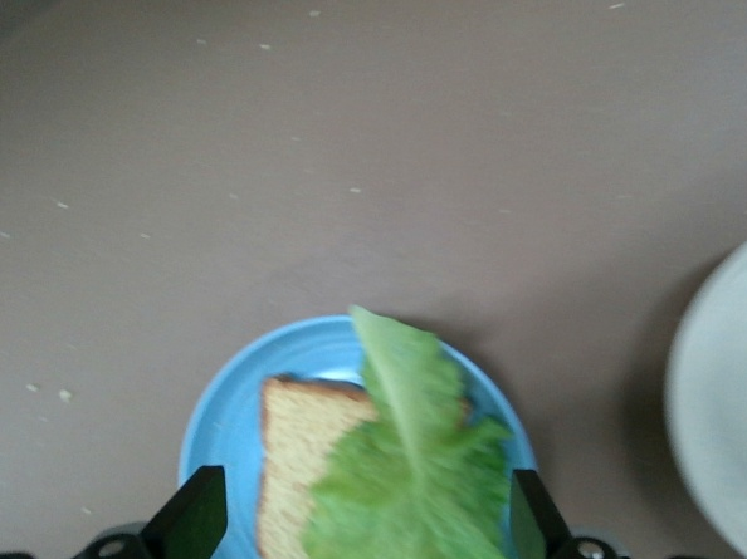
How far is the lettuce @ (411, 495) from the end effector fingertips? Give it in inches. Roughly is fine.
3 inches
